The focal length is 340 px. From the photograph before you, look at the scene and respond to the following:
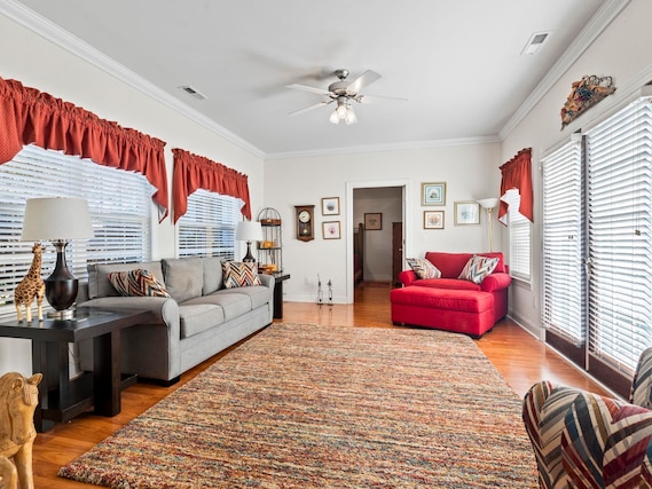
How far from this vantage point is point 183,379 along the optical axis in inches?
107

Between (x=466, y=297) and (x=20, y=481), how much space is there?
3.89m

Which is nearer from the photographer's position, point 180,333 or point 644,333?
point 644,333

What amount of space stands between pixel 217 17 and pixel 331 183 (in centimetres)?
387

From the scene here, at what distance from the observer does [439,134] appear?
5382 millimetres

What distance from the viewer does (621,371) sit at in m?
2.40

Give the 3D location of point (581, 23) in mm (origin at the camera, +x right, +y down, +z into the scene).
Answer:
(1903, -1652, 2630)

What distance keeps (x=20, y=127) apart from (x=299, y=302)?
4.64m

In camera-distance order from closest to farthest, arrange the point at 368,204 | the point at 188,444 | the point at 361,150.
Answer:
the point at 188,444, the point at 361,150, the point at 368,204

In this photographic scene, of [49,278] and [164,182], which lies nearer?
[49,278]

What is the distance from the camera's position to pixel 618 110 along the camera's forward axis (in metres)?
2.37

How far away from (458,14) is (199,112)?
311cm

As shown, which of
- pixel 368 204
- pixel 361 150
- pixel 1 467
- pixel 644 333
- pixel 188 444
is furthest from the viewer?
pixel 368 204

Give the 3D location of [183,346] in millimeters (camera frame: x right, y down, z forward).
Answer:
(-1150, 823, 2702)

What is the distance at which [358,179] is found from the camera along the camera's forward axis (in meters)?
6.05

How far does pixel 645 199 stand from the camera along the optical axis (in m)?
2.14

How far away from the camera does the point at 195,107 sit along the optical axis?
4.08 meters

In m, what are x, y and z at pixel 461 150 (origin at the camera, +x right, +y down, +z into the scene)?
(2.19, -1.53, 5.64)

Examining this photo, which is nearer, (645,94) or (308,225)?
(645,94)

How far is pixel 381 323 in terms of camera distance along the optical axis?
463cm

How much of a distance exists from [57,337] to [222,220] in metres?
3.40

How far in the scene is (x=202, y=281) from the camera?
12.5 ft

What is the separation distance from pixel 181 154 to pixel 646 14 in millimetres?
4092
